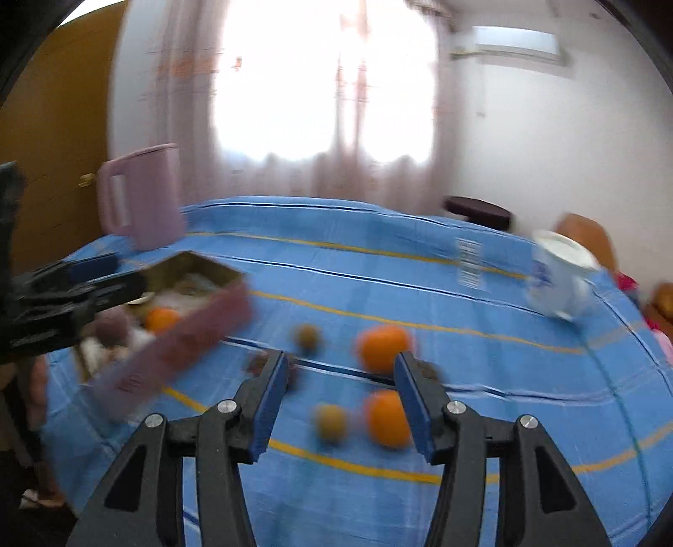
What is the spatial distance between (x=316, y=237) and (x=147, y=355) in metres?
0.325

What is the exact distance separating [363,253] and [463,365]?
0.243m

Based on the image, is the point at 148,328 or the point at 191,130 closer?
the point at 148,328

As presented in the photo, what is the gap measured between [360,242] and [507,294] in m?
0.244

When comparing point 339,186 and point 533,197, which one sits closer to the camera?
point 339,186

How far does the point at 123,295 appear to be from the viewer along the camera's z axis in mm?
119

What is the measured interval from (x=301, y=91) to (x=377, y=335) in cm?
137.4

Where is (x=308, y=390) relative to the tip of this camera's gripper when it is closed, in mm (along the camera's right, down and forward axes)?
(-25, 42, 60)

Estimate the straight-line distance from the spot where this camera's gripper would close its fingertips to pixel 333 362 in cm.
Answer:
9.0

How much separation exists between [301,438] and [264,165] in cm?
127.8

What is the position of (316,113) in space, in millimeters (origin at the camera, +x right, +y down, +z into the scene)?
(-126, -953, 1162)

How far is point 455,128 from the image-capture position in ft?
6.386

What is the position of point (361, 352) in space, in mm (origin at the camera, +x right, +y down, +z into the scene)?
(17, 49, 198)

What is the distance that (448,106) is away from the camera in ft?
5.776

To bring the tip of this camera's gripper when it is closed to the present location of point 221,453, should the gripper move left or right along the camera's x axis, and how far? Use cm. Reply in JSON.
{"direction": "left", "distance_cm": 3.2}

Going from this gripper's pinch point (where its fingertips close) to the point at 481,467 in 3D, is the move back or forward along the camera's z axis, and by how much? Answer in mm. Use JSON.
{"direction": "back", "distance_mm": 83}

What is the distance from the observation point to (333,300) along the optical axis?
294 mm

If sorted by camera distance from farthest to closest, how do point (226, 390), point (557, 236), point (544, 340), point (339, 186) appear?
point (339, 186) → point (557, 236) → point (544, 340) → point (226, 390)

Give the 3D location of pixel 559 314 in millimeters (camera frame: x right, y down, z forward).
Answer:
(297, 34, 253)

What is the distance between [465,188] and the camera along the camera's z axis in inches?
84.41

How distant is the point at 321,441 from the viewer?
15.1 centimetres

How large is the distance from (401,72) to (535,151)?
1.303 m

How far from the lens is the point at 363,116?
1.317 m

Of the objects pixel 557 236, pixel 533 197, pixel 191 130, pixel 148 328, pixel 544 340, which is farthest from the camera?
pixel 533 197

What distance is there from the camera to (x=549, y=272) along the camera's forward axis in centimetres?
24.8

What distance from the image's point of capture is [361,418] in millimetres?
167
